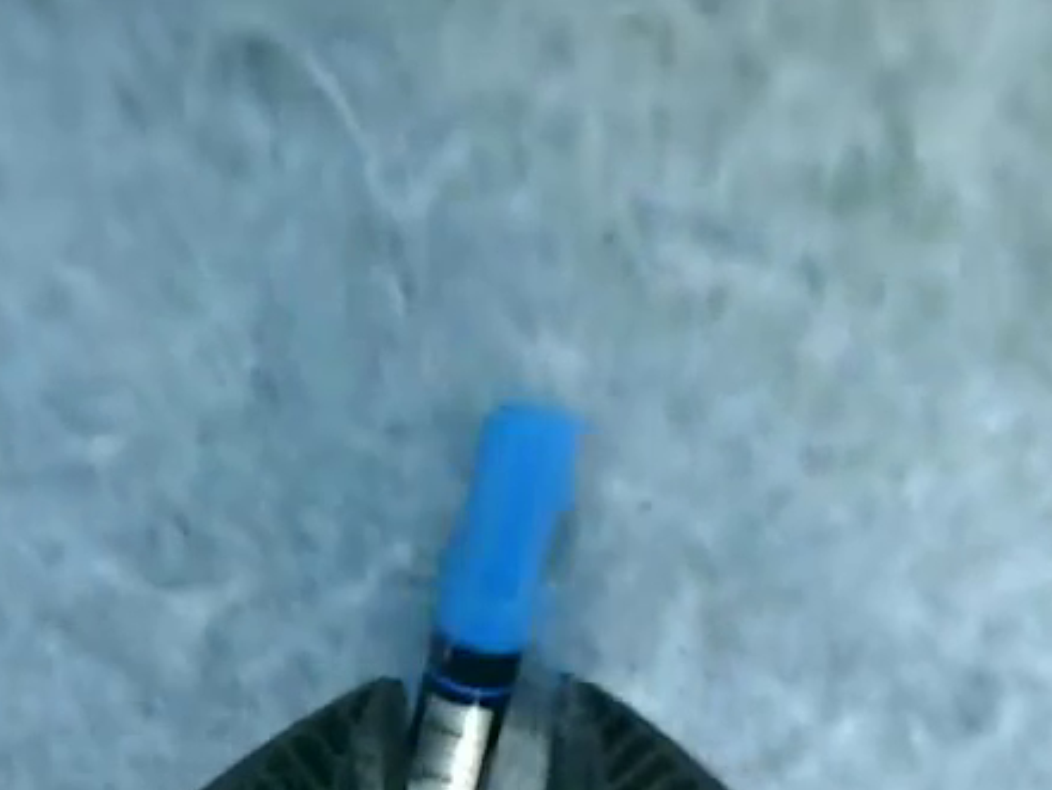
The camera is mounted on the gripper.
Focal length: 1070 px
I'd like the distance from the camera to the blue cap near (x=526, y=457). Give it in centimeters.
roughly 11.5 centimeters
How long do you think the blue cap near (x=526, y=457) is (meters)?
roughly 0.028 meters
